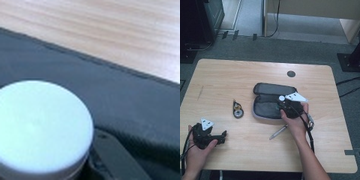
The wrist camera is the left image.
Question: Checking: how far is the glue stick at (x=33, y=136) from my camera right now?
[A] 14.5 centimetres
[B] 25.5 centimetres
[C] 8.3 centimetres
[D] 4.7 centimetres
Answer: [C]

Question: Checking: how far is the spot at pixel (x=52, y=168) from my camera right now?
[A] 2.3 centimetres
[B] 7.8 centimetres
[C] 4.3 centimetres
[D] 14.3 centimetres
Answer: [B]

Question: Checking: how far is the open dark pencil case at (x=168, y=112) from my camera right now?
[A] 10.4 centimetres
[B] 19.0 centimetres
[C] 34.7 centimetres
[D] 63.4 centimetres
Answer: [B]

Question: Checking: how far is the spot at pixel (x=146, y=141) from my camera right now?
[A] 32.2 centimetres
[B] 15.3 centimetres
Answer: [B]

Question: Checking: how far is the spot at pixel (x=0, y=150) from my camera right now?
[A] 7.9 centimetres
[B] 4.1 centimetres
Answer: [A]

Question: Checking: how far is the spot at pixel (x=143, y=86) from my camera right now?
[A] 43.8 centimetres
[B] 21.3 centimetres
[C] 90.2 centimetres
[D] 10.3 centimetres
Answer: [B]

